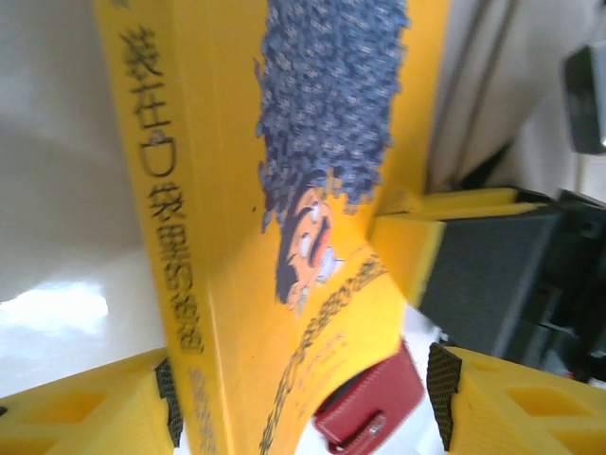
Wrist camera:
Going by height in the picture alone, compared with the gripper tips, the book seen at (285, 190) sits higher.
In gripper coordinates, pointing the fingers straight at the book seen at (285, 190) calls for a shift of 0.7 centimeters left and 3.6 centimeters up.
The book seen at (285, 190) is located 4.7 centimeters from the end effector's fingertips.
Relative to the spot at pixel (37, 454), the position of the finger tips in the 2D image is higher.
